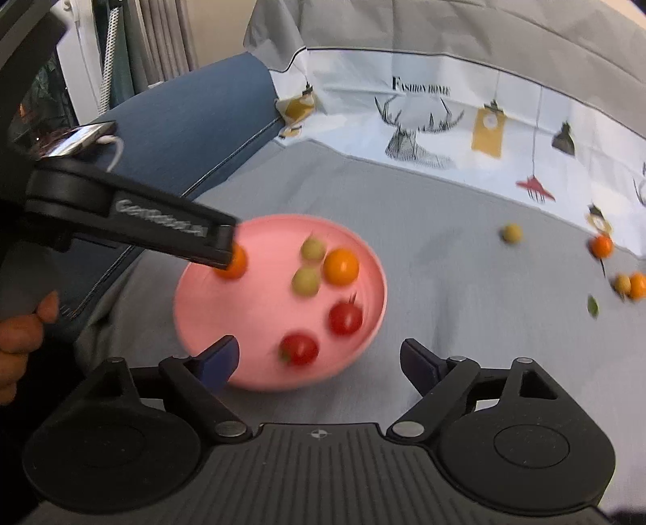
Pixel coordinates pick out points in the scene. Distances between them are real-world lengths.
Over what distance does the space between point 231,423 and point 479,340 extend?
0.846 ft

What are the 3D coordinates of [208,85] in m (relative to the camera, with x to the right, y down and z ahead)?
(-0.181, -0.300, 0.398)

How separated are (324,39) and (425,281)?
0.517 metres

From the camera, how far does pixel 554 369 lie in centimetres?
22.0

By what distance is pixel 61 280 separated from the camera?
21.6 cm

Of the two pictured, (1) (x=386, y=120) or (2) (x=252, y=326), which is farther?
(1) (x=386, y=120)

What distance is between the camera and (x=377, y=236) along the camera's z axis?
0.356 m

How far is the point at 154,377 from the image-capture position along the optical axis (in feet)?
0.262

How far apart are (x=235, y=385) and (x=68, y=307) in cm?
19.2

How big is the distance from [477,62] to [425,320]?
0.495 m

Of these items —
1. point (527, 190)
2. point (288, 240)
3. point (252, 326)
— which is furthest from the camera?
point (527, 190)

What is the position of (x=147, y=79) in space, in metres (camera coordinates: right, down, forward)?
(-0.489, -0.539, 0.626)

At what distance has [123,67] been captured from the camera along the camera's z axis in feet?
1.813

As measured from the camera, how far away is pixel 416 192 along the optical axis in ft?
1.358

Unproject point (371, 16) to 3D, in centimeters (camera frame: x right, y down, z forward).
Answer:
(9.9, -49.6, 43.1)

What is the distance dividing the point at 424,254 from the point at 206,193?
0.291m

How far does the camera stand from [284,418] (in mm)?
217

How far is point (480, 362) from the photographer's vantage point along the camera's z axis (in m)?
0.236

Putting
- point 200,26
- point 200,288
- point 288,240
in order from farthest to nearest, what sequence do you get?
point 200,26 > point 288,240 > point 200,288

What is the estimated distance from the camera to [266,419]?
0.216m

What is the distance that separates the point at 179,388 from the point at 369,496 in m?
0.056

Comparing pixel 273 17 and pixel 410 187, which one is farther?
pixel 273 17

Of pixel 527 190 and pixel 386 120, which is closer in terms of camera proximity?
pixel 527 190
